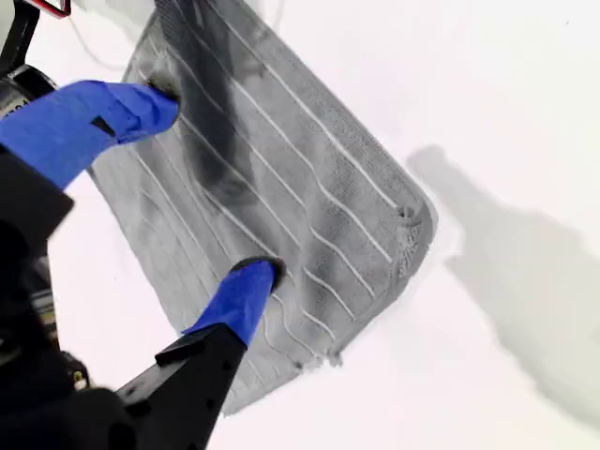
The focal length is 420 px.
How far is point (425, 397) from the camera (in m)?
0.262
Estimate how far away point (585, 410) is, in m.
0.201
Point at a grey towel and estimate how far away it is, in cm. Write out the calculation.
Position in the image: (265, 168)
Edges: (152, 19), (347, 342)
Size in the image = sqrt((347 - 152)^2 + (342 - 19)^2) = 377 px
Real size: about 29.0 cm
Distance from the camera = focal length * real size / size in the image = 420 * 29.0 / 377 = 32.3 cm
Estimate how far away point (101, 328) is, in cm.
62.1
